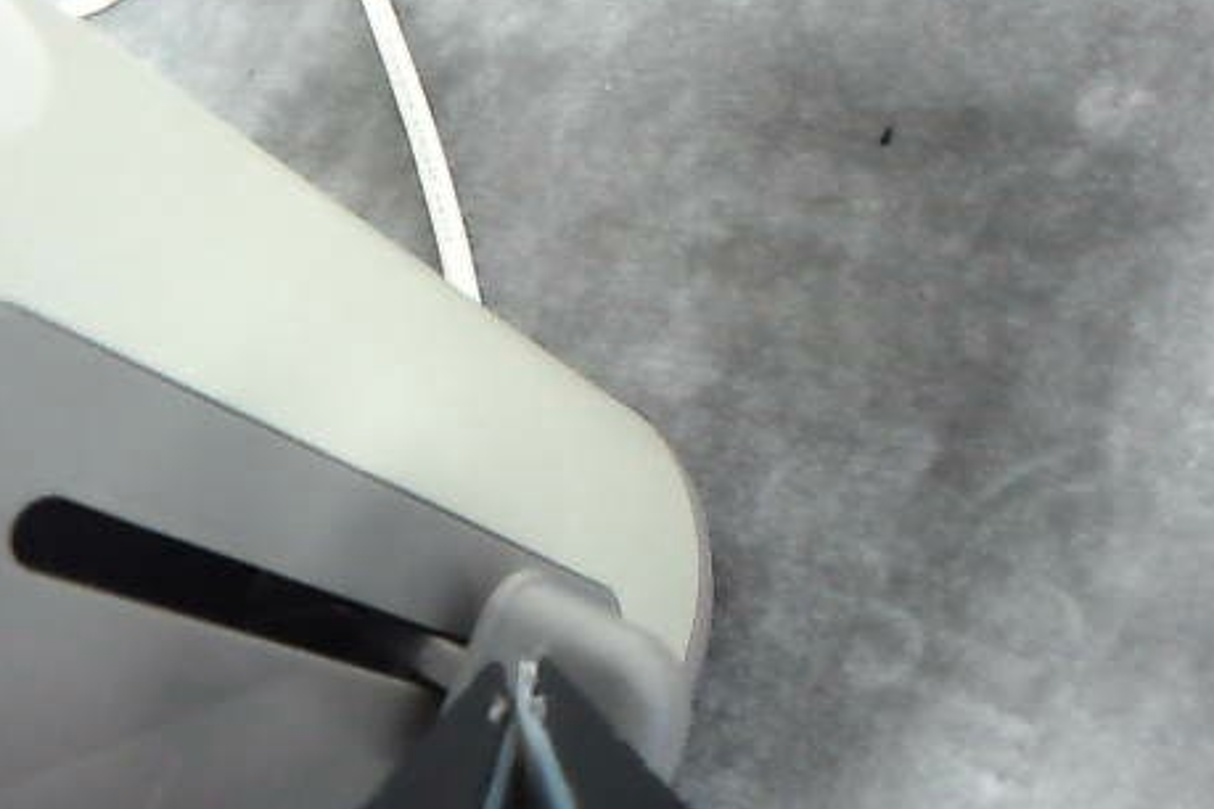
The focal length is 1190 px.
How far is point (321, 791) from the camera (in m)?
0.133
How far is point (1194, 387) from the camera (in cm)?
18.0
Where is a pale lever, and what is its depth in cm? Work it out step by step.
Location: (567, 638)
Endpoints: (473, 625), (690, 710)
Size in pixels = √((690 − 473)² + (710 − 625)²) = 233 px
Physical size ≈ 2.7 cm
Depth = focal length × physical size / size in pixels = 1190 × 2.7 / 233 = 13.8 cm
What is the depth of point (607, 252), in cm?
25.6
